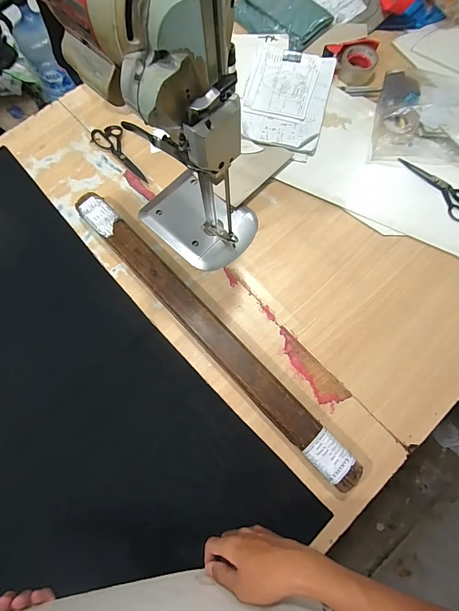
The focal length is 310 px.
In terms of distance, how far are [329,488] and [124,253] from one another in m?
0.619

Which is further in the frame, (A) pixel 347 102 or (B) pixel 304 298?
(A) pixel 347 102

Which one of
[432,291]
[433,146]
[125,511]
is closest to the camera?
[125,511]

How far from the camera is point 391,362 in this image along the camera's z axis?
2.112ft

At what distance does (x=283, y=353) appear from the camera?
2.146 ft

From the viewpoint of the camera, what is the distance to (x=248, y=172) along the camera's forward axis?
75.9 centimetres

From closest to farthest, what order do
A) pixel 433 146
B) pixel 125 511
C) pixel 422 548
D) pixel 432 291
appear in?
pixel 125 511 → pixel 432 291 → pixel 433 146 → pixel 422 548

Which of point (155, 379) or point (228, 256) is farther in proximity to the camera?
point (228, 256)

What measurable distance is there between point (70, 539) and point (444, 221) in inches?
39.45

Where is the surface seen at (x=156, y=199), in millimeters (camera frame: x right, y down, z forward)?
(-181, -261, 771)

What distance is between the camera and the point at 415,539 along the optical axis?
1124 millimetres

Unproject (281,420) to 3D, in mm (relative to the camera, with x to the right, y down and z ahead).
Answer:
(95, 210, 572)

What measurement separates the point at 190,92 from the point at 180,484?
0.634 metres

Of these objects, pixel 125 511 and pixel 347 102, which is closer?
pixel 125 511

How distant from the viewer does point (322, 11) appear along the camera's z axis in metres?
0.879

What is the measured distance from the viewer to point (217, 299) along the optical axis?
68.8cm

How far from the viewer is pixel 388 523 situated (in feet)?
4.023

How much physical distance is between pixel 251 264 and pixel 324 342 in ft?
0.761

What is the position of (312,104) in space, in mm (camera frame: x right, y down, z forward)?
(215, -520, 811)

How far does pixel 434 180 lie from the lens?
0.754m

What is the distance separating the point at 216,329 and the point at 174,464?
0.276 m

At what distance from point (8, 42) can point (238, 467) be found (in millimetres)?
2144

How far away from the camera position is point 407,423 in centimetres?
61.4
